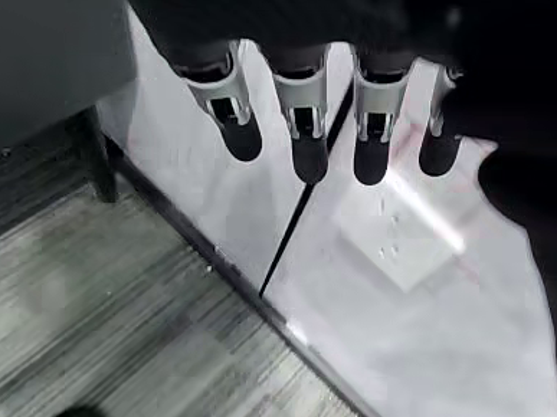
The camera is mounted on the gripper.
the spot at (171, 187) depth - 0.66m
real distance the spot at (12, 403) to the spot at (56, 219) - 0.24m
the spot at (17, 227) camera distance - 0.66m
